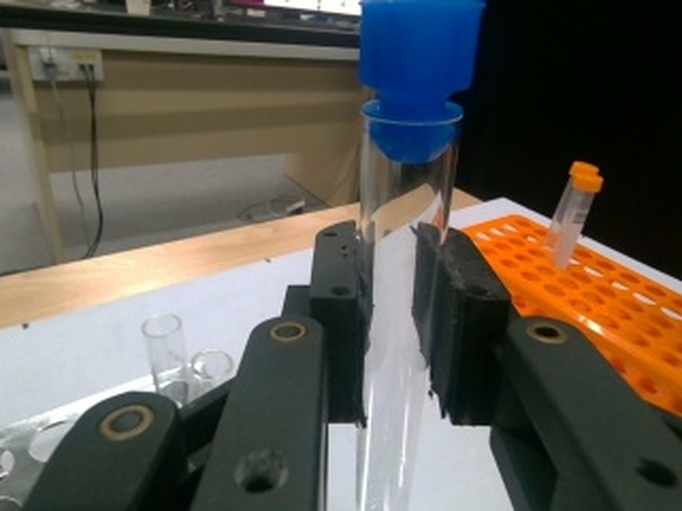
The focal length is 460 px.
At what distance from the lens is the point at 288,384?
62mm

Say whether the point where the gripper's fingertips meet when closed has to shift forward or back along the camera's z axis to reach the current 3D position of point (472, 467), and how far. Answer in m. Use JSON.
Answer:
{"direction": "forward", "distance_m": 0.165}

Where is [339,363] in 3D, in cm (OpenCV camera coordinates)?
(0.0, 2.0, 8.5)

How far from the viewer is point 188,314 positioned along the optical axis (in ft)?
1.178

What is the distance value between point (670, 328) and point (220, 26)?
1.345 metres

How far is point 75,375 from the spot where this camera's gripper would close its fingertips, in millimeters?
265

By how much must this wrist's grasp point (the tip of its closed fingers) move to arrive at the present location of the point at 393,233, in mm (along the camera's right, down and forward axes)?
(-1, -6, -31)

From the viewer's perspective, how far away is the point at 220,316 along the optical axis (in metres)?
0.363

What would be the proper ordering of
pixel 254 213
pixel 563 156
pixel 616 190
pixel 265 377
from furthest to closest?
pixel 254 213 → pixel 563 156 → pixel 616 190 → pixel 265 377

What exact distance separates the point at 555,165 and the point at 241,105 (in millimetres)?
1016

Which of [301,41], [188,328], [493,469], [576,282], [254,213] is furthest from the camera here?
[254,213]

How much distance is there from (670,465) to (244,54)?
5.336 feet

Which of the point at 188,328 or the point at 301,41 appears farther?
the point at 301,41

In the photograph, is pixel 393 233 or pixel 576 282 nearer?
pixel 393 233

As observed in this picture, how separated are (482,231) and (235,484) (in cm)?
43.9

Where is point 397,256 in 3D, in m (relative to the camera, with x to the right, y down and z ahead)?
(0.010, 0.000, 0.082)

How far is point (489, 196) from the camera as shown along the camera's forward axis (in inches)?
55.63

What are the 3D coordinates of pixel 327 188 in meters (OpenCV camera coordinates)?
(-0.066, -0.320, 2.208)

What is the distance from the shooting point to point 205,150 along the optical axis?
1.590 m

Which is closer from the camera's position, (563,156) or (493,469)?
(493,469)

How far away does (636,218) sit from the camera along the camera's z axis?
1067 mm

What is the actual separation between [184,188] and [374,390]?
87.42 inches

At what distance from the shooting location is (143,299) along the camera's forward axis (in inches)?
14.50

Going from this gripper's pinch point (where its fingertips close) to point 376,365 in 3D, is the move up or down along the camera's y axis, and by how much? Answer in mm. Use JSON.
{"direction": "down", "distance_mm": 19}

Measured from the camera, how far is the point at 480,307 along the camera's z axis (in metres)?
0.078

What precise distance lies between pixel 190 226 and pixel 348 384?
1.856m

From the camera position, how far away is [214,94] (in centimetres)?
150.4
